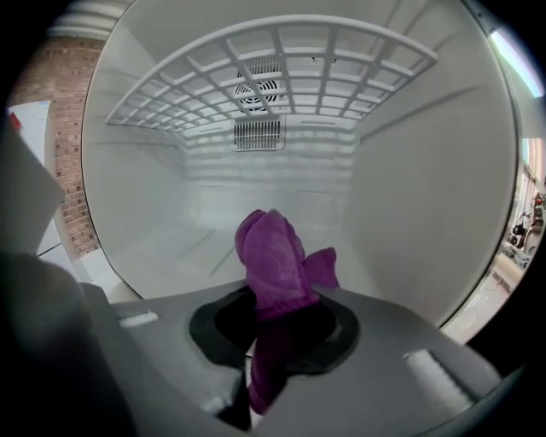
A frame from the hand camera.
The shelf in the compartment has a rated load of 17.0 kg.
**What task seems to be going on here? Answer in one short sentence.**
The gripper seems to be wiping the inside of a fridge or freezer with a cloth.

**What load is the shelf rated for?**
17.0 kg

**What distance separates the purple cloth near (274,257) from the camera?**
The purple cloth near (274,257) sits about 8.6 cm away.

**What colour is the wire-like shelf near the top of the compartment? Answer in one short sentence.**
The shelf is white.

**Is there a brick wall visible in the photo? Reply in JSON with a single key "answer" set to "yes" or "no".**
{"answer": "yes"}

